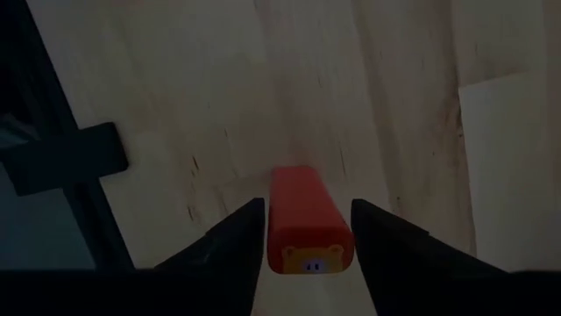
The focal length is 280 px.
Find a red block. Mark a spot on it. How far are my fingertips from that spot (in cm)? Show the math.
Where the fingertips would meet: at (310, 207), depth ≈ 10.9 cm
Red block: at (310, 241), depth ≈ 8.0 cm
Forward = object depth − fingertip depth = 8.0 − 10.9 = -2.9 cm
Right of the fingertips ≈ -0.3 cm
Down from the fingertips ≈ 0.5 cm
Straight-line distance = √(forward² + right² + down²) = √((-2.9)² + (-0.3)² + 0.5²) = 3.0 cm
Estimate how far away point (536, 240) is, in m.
0.17
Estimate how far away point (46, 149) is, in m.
0.15
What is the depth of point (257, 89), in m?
0.15
